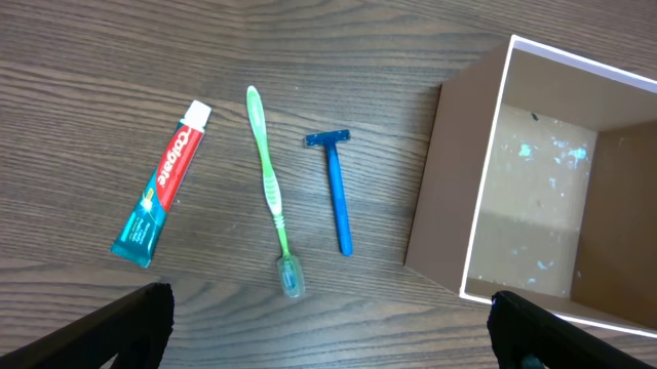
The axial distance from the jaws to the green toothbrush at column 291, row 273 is 14.9 centimeters.
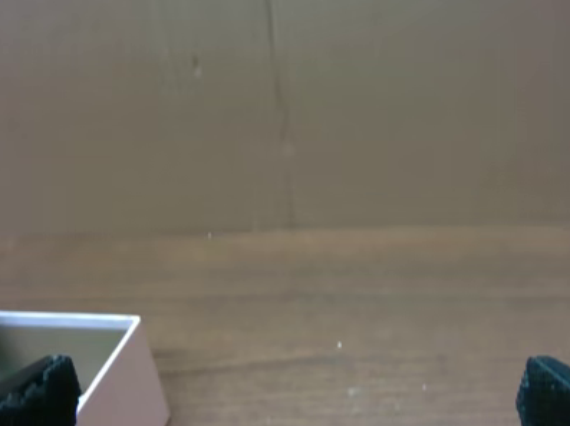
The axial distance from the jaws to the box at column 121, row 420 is 15.0 centimeters.
